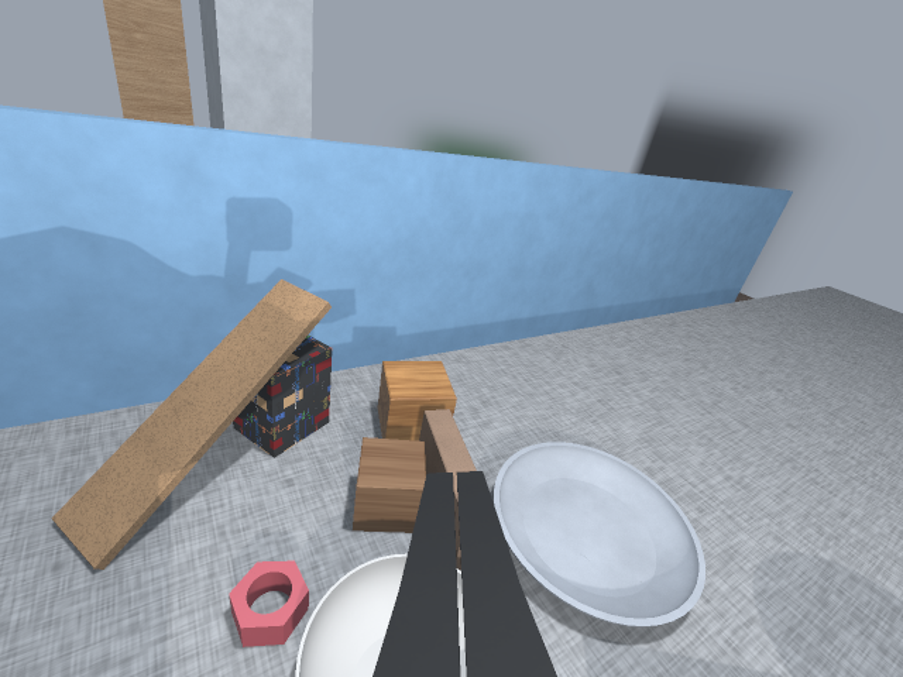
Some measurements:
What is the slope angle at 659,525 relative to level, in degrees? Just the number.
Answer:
28
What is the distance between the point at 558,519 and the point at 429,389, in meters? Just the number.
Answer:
0.152
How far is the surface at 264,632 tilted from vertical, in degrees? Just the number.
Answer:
2
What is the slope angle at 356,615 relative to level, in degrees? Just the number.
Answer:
42
